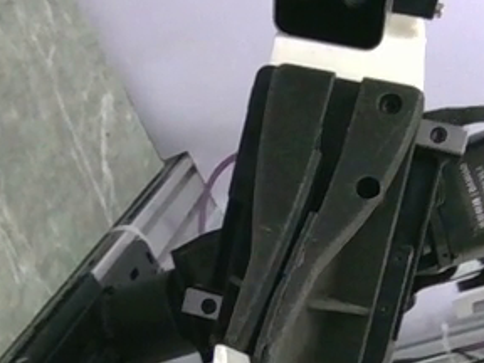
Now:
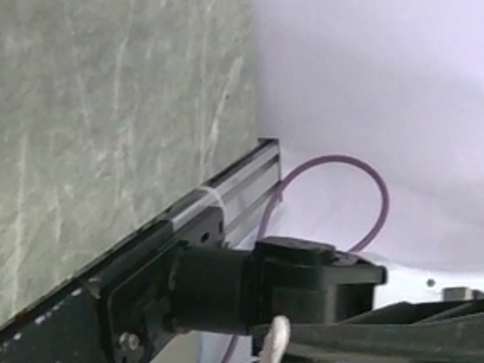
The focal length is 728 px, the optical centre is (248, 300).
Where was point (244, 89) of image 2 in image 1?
[126, 121]
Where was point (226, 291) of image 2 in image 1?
[160, 316]
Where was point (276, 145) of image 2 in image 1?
[187, 157]
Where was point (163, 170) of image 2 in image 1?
[61, 229]
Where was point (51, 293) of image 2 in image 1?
out of view
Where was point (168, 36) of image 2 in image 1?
[12, 105]
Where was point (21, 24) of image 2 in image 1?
out of view
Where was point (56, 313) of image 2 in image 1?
out of view
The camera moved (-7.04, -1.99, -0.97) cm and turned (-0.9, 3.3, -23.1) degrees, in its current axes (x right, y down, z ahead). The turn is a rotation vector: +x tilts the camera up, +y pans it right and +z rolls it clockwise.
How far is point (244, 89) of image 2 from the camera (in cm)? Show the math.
In image 1: (126, 121)
Lens distortion: small
With the camera's turn undone = (126, 121) rotated by (0.9, -3.3, 23.1) degrees = (167, 65)
Parallax in x = 167 - 244 = -77 px
Pixels from centre = 167 - 248 = -81 px
Depth = (focal length × move right - pixels from centre × move ahead) / parallax = (728 × (-7.04) - (-81) × (-0.97)) / (-77) = (-5125.12 - 78.57) / (-77) = -5203.69 / (-77) = 67.6 cm
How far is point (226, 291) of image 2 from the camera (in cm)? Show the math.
In image 1: (160, 316)
Lens distortion: small
With the camera's turn undone = (160, 316) rotated by (0.9, -3.3, 23.1) degrees = (121, 260)
Parallax in x = 121 - 226 = -105 px
Pixels from centre = 121 - 248 = -127 px
Depth = (focal length × move right - pixels from centre × move ahead) / parallax = (728 × (-7.04) - (-127) × (-0.97)) / (-105) = (-5125.12 - 123.19) / (-105) = -5248.31 / (-105) = 50.0 cm
